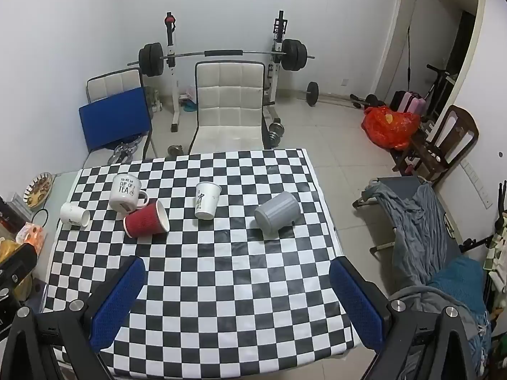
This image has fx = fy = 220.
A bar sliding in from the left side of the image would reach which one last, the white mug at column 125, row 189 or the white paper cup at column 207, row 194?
the white paper cup
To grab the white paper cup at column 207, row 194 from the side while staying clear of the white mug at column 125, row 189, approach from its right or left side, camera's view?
right
